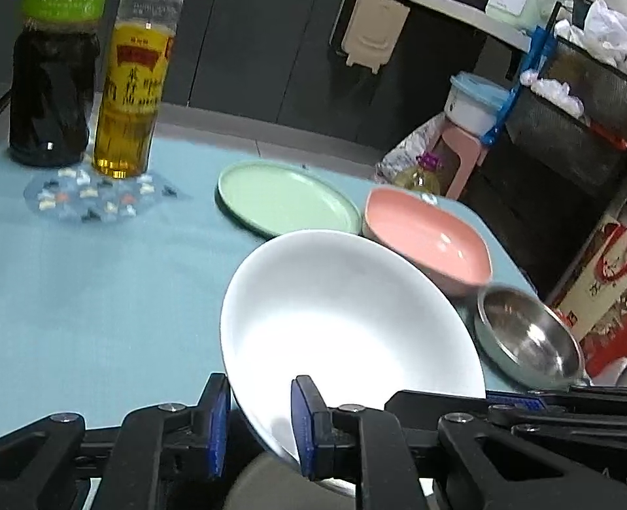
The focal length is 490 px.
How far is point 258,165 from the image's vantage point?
0.520m

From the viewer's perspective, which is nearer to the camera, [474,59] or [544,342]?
[544,342]

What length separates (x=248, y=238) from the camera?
1.381 feet

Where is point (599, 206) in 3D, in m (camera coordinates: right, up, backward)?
(0.763, 0.131, -1.140)

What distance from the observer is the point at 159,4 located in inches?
13.71

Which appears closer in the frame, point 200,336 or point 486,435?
point 486,435

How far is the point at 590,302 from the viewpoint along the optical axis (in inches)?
42.71

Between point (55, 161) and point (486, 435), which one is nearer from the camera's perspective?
point (486, 435)

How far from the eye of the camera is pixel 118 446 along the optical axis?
0.081m

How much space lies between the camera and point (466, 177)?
137.5cm

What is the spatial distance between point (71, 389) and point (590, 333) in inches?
45.55

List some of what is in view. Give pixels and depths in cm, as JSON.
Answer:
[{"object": "yellow oil bottle", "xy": [134, 63], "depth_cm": 37.0}, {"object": "green plate", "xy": [284, 197], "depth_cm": 49.3}, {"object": "dark vinegar bottle", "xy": [59, 31], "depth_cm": 33.5}, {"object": "small steel bowl", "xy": [529, 335], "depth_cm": 44.8}, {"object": "white bowl", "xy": [350, 318], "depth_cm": 19.9}, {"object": "pink squarish bowl", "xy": [428, 240], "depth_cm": 52.3}]

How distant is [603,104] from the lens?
947 mm

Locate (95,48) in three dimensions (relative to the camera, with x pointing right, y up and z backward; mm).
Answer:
(-187, 185, -375)

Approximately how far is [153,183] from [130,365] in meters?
0.219

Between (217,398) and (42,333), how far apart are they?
19.9 cm

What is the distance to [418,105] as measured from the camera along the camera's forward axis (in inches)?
74.04

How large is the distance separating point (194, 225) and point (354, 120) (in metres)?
1.588
